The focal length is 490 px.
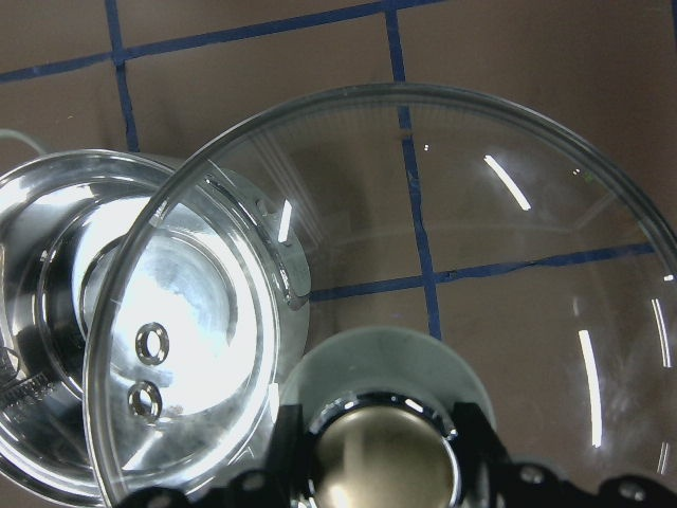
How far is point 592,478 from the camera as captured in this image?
443 millimetres

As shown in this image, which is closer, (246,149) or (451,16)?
(246,149)

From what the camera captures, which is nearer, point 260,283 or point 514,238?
point 260,283

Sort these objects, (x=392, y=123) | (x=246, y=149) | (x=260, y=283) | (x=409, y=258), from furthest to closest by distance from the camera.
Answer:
(x=409, y=258) > (x=392, y=123) > (x=260, y=283) > (x=246, y=149)

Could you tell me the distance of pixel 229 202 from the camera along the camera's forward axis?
281mm

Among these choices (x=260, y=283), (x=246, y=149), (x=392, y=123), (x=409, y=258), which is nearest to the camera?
(x=246, y=149)

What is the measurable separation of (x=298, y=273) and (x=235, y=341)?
0.065 meters

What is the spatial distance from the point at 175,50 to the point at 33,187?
7.20 inches

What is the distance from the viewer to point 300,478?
0.136 metres

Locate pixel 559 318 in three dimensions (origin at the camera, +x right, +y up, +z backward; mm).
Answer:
(192, -56, -433)

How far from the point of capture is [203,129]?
0.438 m

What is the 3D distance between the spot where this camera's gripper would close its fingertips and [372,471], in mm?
29

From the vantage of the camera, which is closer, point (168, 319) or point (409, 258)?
point (168, 319)

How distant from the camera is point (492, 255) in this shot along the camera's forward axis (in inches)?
17.01

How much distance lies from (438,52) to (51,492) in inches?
17.52

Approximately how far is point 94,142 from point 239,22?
0.553 ft

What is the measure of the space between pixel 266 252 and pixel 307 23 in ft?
0.738

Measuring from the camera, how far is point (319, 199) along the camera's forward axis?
415mm

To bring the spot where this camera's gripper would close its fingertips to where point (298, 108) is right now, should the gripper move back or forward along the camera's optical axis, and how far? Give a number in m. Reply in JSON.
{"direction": "forward", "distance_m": 0.050}

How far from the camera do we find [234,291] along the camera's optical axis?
1.079 ft

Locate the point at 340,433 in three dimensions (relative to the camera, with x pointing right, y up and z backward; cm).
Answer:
(0.0, -4.9, -13.5)

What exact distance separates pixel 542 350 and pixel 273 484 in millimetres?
381

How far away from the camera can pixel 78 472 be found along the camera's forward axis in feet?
1.124

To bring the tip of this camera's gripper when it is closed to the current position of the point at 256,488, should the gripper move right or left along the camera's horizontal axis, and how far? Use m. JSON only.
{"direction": "left", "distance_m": 0.030}

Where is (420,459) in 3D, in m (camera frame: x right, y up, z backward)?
(0.021, -0.055, -0.131)

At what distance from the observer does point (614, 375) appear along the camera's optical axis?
434mm

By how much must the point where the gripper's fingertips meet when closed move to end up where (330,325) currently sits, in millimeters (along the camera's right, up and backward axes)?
(-21, -7, -284)
